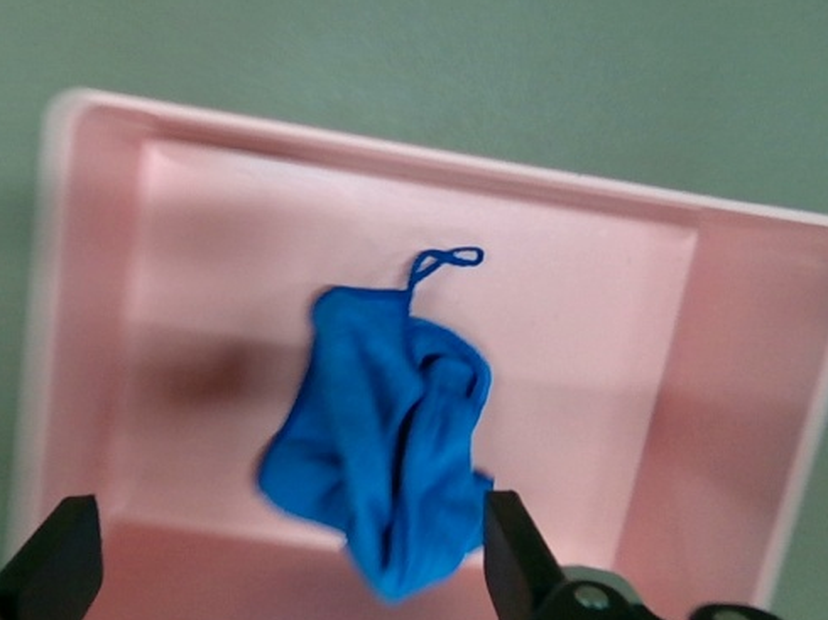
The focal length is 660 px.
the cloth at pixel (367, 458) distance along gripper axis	0.13 m
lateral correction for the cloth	Right by 0.03 m
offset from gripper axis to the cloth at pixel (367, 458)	Right by 0.03 m; down by 0.04 m
